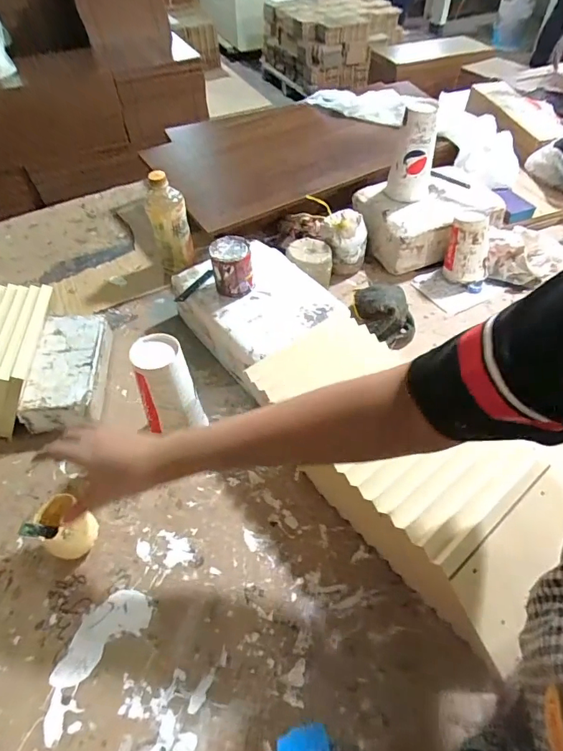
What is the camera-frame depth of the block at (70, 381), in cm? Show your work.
Edge pixels: (62, 315), (62, 429)
Real size across the line of sight ≈ 18.2 cm
Size in pixels = 429 − 315 = 114 px
Focal length ≈ 450 px
Distance = focal length × real size ÷ size in pixels = 450 × 18.2 ÷ 114 = 71.8 cm
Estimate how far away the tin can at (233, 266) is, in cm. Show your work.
Edge pixels: (227, 235), (238, 298)
Real size across the line of sight ≈ 10.2 cm
Size in pixels = √((238 − 227)² + (298 − 235)²) = 64 px
Distance = focal length × real size ÷ size in pixels = 450 × 10.2 ÷ 64 = 71.7 cm
